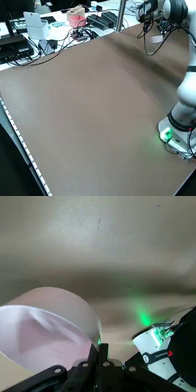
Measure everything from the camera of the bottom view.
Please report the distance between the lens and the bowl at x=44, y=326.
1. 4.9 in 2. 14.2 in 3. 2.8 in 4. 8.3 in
4.
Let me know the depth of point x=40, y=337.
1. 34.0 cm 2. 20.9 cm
2.
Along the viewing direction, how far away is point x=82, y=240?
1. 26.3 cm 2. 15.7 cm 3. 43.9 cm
1.
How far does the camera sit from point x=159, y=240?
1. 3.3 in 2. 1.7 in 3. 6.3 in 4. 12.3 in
4.
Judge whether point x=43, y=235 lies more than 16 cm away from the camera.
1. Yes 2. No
1.
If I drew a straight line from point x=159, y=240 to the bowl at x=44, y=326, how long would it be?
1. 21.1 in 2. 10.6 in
2.
